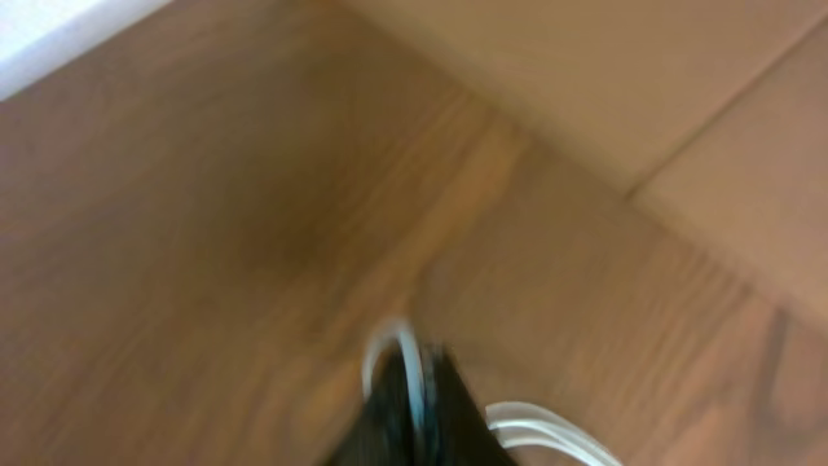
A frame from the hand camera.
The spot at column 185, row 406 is 0.0 inches above the work surface.
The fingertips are 6.6 inches off the work surface.
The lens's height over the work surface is 10.5 inches.
